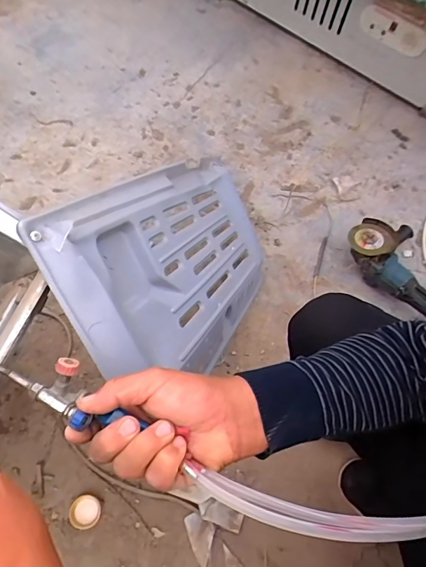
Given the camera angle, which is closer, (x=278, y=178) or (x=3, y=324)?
(x=3, y=324)

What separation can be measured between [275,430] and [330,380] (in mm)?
73

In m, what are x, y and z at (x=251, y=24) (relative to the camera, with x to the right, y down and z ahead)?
(0.115, -0.766, 1.214)

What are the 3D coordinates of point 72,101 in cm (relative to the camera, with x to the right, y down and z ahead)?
(-37.7, -49.0, 110.0)

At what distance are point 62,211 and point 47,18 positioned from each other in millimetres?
1134

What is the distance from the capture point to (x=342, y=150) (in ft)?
3.602

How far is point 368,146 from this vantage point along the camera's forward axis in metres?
1.116

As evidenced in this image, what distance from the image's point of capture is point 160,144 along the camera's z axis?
104.9cm

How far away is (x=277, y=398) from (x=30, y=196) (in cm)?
82.9

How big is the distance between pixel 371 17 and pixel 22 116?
0.942 m

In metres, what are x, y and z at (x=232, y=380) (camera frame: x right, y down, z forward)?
(0.017, 0.084, 0.353)

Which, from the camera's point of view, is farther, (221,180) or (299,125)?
(299,125)

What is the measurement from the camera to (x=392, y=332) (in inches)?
16.95

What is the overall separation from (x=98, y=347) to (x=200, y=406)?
14.2 centimetres

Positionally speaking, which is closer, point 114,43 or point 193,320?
point 193,320

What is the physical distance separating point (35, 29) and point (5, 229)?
113.6cm

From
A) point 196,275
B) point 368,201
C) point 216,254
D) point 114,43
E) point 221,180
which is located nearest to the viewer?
point 196,275

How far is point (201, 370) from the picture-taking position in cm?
55.6

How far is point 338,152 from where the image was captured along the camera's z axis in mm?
1094

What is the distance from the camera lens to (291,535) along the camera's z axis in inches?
27.71

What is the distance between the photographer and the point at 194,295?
569 millimetres

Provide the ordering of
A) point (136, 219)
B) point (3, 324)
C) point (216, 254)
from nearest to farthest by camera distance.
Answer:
point (3, 324) → point (136, 219) → point (216, 254)

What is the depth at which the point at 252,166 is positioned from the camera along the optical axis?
103.8 cm
